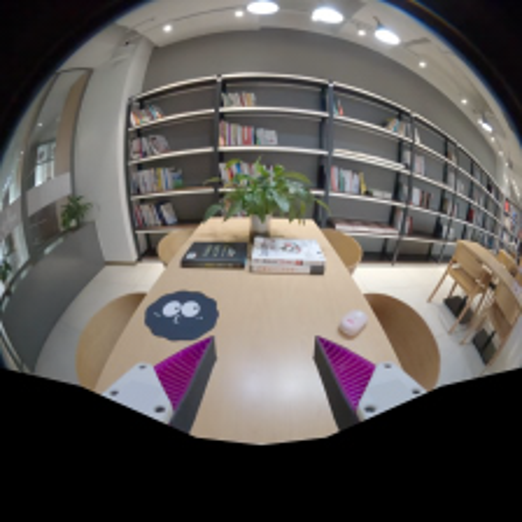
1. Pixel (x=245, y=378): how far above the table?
Approx. 0 inches.
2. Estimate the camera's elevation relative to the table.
Approx. 15 inches.
